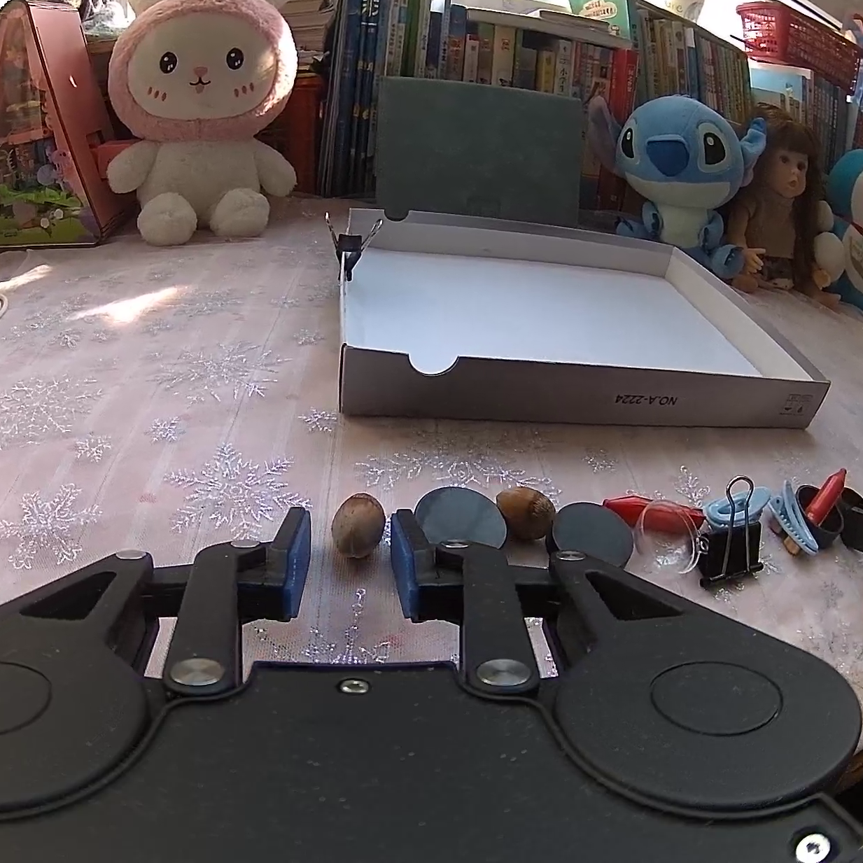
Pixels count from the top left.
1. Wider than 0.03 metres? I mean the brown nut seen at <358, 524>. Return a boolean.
false
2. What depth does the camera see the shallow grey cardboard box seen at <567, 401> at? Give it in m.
0.22 metres
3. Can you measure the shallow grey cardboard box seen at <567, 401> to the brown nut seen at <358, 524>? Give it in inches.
5 inches
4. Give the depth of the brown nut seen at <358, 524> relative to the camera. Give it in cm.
16 centimetres
